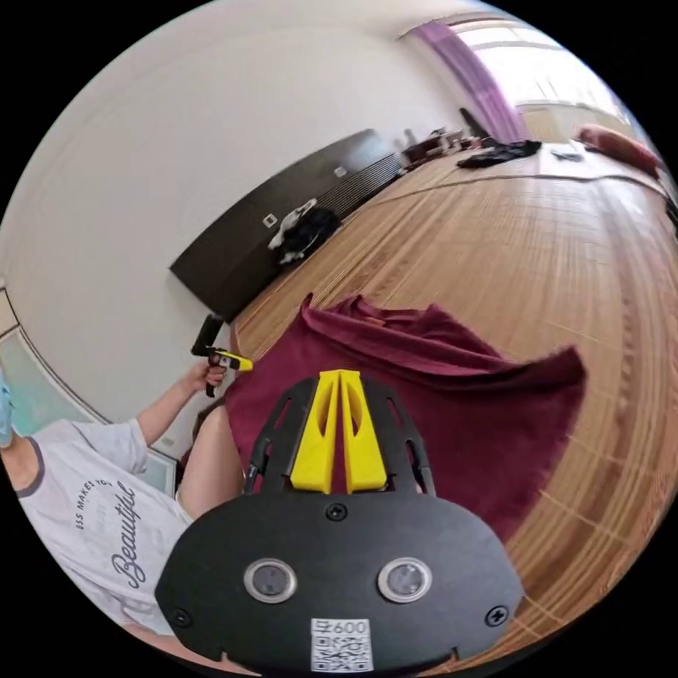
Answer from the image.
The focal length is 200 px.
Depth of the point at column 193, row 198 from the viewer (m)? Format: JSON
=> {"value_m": 1.09}
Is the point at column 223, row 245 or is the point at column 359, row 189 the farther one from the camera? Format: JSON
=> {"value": "point at column 359, row 189"}
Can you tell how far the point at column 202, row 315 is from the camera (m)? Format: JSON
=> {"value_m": 1.36}
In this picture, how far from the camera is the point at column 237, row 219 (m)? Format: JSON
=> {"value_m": 1.26}
